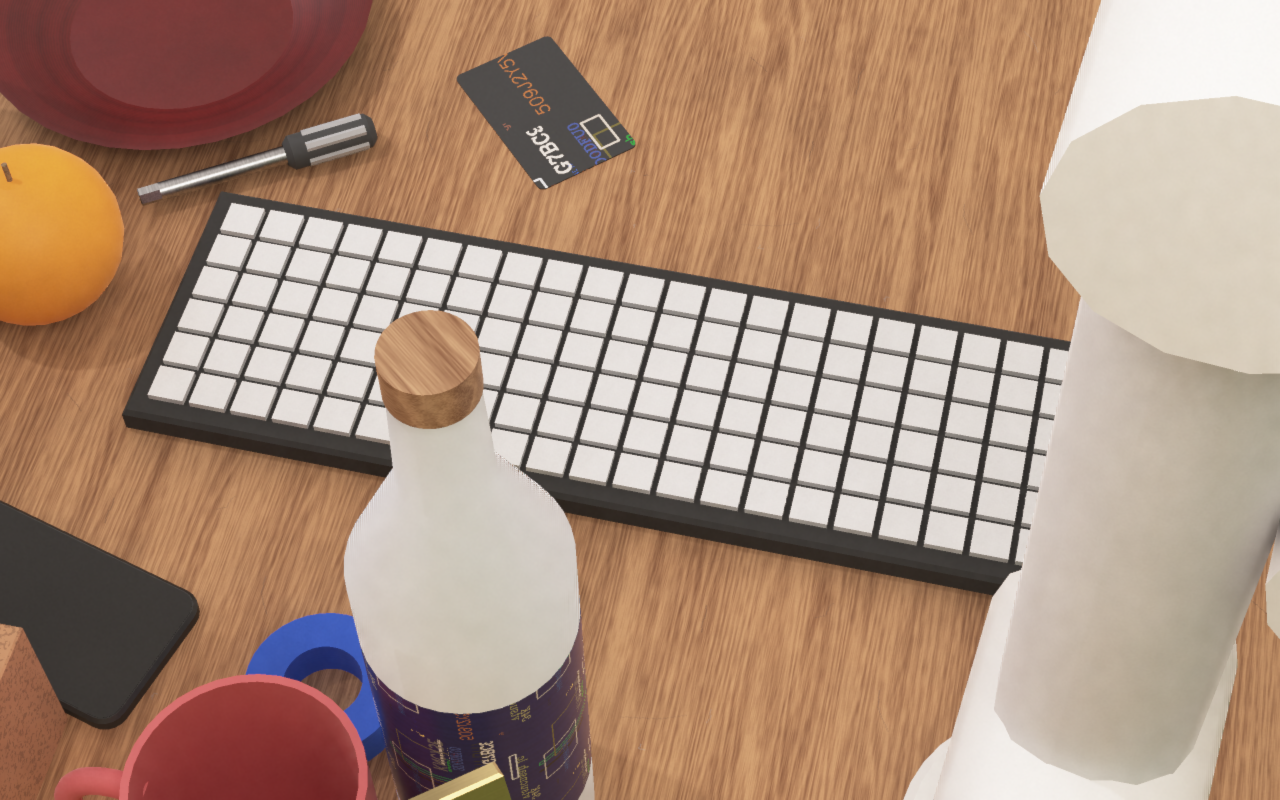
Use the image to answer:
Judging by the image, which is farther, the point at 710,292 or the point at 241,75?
the point at 241,75

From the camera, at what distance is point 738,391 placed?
0.976 m

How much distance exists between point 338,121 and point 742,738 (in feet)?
1.201

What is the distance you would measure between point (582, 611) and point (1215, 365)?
0.445m

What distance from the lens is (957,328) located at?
99.7cm

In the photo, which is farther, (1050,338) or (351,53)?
(351,53)

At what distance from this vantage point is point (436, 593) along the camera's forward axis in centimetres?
69.8

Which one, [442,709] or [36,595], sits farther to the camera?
[36,595]

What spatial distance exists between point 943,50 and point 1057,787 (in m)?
0.498

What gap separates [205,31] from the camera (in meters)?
1.122

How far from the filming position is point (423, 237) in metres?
1.032

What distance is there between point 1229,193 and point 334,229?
2.058 ft

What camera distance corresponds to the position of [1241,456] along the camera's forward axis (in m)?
0.561

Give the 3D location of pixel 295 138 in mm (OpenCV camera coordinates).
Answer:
(-163, -124, 1063)

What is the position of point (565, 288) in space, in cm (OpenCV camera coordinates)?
(-3.4, -5.0, 101.0)

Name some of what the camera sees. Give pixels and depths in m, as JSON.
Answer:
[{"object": "screwdriver", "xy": [290, 153], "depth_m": 1.062}, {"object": "card", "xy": [545, 112], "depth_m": 1.092}]

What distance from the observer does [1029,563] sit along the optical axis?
2.174 ft

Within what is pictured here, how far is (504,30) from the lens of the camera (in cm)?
112.5
